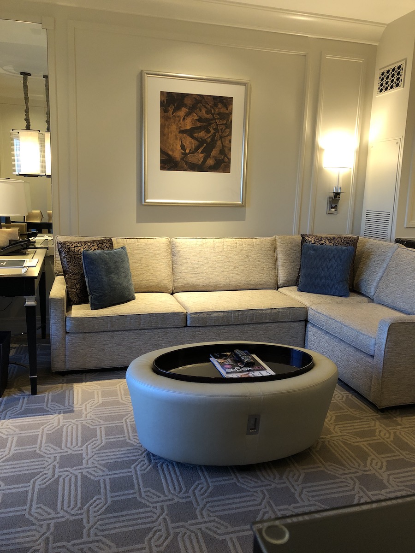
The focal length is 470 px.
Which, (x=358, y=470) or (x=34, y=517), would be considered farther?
(x=358, y=470)

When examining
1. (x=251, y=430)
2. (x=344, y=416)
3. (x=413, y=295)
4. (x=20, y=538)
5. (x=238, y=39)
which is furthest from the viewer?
(x=238, y=39)

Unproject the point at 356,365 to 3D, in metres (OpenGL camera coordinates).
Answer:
(0.93, -0.55, -2.94)

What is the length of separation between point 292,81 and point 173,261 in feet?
6.31

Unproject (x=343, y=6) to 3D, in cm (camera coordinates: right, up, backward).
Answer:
(109, 218, -381)

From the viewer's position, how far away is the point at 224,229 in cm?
425

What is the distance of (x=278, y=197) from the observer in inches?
170

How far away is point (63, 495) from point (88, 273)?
1.59m

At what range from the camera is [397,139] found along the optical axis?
158 inches

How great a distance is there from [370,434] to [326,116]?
9.54ft

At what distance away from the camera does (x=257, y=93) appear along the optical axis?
13.5ft

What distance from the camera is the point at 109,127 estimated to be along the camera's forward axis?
3.83 meters

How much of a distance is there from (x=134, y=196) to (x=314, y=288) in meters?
1.67

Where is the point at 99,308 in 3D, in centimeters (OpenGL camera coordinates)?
(-74, -22, -324)

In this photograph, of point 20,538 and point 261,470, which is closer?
point 20,538

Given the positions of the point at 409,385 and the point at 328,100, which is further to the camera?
the point at 328,100

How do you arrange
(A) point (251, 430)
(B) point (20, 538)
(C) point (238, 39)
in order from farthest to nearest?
(C) point (238, 39) → (A) point (251, 430) → (B) point (20, 538)

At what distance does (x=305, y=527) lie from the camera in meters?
1.21

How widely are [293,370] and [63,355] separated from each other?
1589mm

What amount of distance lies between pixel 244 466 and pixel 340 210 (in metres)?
2.96

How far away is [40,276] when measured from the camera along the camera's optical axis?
12.3ft

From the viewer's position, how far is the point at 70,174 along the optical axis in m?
3.79

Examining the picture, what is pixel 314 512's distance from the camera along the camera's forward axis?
1.23m
